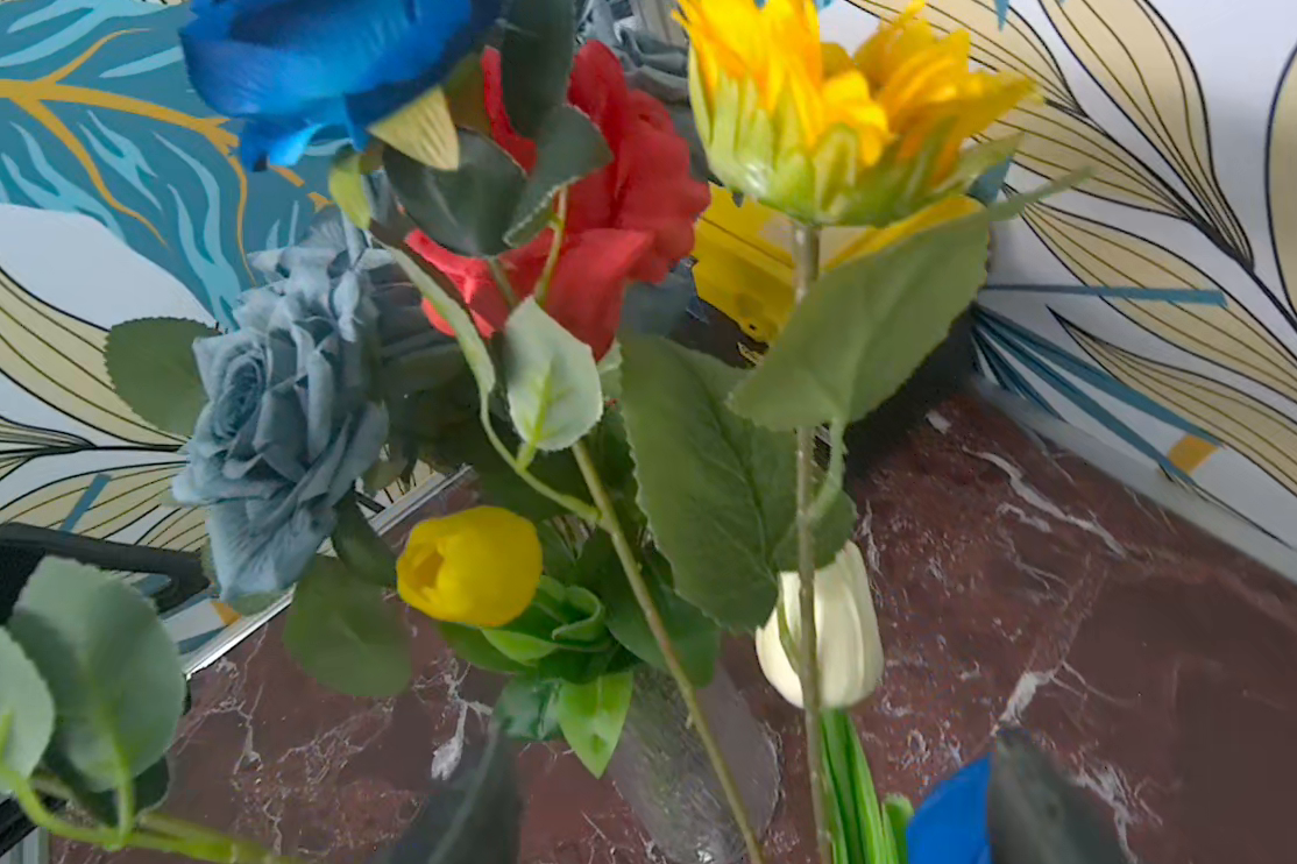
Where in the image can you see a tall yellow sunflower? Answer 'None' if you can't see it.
column 829, row 94
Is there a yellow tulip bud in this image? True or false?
true
